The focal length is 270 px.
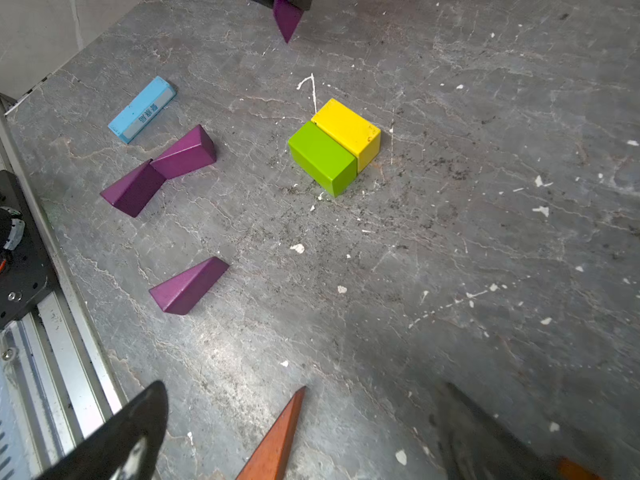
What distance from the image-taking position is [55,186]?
0.312m

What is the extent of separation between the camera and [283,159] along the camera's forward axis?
275 mm

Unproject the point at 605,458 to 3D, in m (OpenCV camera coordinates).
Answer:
(0.172, 0.123, 0.172)

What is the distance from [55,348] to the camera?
243 millimetres

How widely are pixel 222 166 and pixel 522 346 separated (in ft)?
0.980

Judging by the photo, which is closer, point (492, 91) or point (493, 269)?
point (493, 269)

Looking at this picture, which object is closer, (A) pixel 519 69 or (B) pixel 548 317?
(B) pixel 548 317

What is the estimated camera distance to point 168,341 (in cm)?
23.1

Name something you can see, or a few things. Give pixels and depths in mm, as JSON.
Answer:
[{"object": "green brick", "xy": [322, 155], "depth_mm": 234}, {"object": "light-blue bar", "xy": [143, 110], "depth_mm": 311}, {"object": "orange wedge", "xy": [274, 445], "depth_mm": 170}]

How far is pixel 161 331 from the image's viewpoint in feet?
0.770

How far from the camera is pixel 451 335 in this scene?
204 mm

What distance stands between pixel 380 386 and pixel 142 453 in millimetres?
161

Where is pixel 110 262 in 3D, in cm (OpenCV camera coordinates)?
(-21.8, 2.1, 26.6)

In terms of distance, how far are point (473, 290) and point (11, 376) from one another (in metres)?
0.417

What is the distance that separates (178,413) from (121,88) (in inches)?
15.14

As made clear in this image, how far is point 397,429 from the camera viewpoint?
0.189 metres

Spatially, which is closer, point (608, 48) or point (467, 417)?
point (467, 417)

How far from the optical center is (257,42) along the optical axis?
0.338 metres
